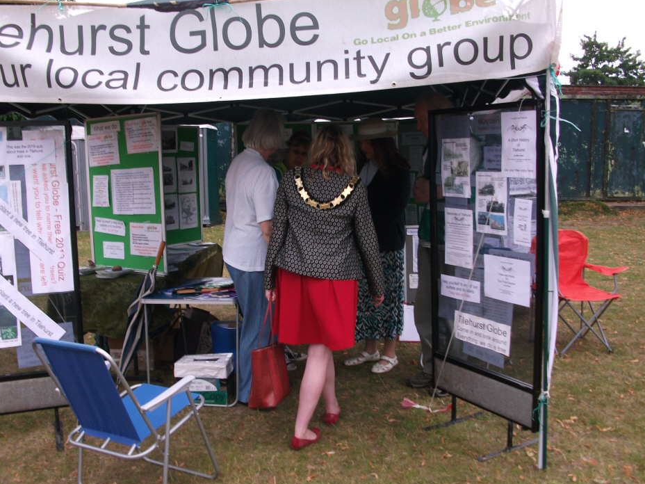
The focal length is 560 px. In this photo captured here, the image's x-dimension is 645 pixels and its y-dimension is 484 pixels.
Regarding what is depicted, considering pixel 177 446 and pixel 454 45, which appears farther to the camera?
pixel 177 446

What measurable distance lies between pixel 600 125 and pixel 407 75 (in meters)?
11.8

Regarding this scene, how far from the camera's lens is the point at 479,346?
3.06 metres

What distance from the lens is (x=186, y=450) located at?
316cm

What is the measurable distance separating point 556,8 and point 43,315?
3.03 meters

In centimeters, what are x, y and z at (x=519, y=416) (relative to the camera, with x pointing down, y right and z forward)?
(87, 98, 280)

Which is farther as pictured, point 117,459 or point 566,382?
point 566,382

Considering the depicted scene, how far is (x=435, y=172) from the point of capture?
10.5ft

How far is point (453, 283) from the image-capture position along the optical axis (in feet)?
10.4

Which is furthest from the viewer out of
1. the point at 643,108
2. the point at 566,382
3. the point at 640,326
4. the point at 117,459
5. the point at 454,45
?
the point at 643,108

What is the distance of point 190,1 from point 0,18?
3.07ft

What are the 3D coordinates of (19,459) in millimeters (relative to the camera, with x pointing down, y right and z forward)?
(1187, -1655, 3089)

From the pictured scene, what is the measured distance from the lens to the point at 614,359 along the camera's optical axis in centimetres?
438

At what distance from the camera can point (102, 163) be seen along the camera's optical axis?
13.9ft

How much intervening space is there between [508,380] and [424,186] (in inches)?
56.2

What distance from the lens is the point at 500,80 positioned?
343 cm

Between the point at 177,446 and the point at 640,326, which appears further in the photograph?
the point at 640,326

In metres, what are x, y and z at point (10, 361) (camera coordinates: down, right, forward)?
(0.67, -1.74, 3.14)

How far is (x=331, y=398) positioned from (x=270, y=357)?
1.45ft

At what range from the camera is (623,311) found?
5629 mm

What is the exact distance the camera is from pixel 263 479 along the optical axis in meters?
2.85

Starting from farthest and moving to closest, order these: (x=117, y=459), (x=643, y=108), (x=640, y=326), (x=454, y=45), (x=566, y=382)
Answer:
(x=643, y=108), (x=640, y=326), (x=566, y=382), (x=117, y=459), (x=454, y=45)

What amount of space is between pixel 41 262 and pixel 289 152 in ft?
6.51
